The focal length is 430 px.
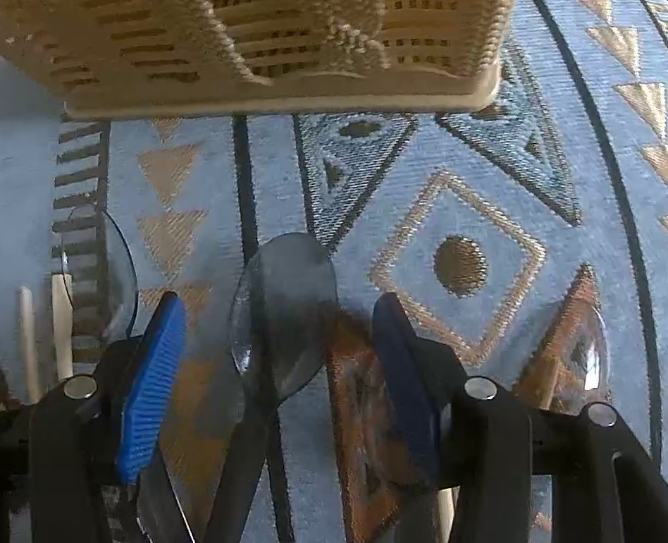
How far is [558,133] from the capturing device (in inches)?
5.38

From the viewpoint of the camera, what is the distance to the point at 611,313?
0.418 ft

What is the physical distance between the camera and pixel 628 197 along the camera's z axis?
13.2cm

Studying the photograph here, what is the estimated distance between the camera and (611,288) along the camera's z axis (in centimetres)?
12.8

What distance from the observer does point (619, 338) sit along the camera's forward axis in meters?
0.126

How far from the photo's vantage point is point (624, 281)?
12.8 centimetres

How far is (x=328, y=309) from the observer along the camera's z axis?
5.39 inches

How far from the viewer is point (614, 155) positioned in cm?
13.5

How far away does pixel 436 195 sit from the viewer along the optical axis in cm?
13.7
